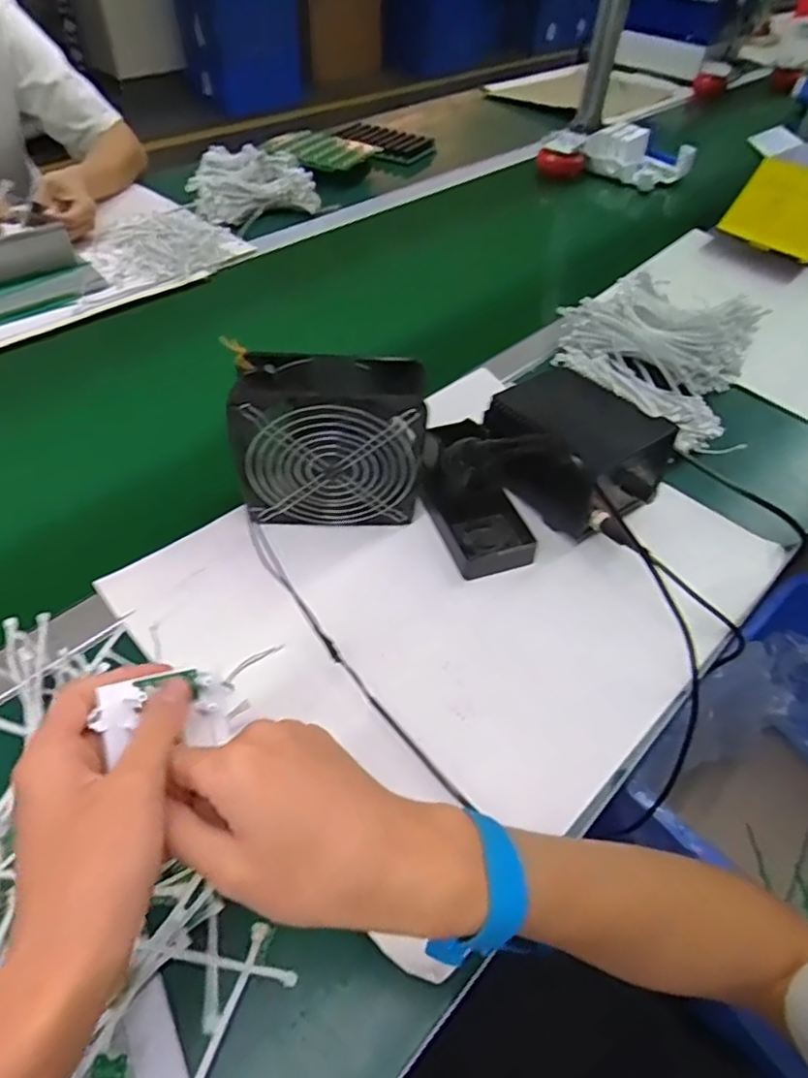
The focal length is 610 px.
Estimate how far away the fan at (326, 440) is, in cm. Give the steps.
Edge pixels: (228, 439), (425, 439)
Real span: about 17.1 cm
Apparent span = 425 - 228 = 197 px
Distance = focal length * real span / apparent span = 610 * 17.1 / 197 = 52.9 cm
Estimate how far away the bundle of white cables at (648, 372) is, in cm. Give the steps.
Edge pixels: (558, 312), (737, 379)
Real span: about 23.2 cm
Apparent span = sqrt((737 - 558)^2 + (379 - 312)^2) = 191 px
Distance = focal length * real span / apparent span = 610 * 23.2 / 191 = 74.1 cm
